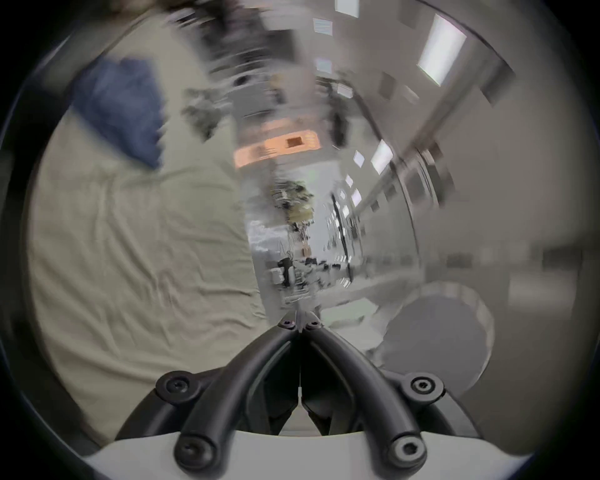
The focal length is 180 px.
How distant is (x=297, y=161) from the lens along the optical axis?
7259mm

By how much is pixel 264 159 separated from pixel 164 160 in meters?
6.312

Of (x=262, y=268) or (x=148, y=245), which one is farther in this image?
(x=262, y=268)

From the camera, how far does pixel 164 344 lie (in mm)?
296

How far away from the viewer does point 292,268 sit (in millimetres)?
4341

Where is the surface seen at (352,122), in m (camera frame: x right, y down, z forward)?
(2.253, -5.097, 6.378)

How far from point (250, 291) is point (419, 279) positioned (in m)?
4.531

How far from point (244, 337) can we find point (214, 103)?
119.9 cm

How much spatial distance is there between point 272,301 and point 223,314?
283.6 centimetres

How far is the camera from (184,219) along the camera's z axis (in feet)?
1.644

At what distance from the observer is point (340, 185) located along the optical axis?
25.390 feet

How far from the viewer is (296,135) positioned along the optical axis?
7238mm

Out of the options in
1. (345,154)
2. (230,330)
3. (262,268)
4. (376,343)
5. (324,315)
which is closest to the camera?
(230,330)

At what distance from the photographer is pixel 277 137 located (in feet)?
23.551

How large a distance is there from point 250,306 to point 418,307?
112.2cm

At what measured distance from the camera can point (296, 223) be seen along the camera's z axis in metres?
7.804

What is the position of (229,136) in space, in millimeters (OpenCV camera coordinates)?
(-514, -755, 1089)

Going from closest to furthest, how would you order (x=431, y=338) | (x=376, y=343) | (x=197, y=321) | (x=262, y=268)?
(x=197, y=321), (x=431, y=338), (x=376, y=343), (x=262, y=268)

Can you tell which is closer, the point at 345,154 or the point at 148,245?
the point at 148,245

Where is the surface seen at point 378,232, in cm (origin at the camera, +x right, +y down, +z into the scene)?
(359.1, -35.8, 763.9)

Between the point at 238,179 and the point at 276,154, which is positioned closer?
the point at 238,179

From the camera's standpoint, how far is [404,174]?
3.297 metres

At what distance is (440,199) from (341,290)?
4450 millimetres
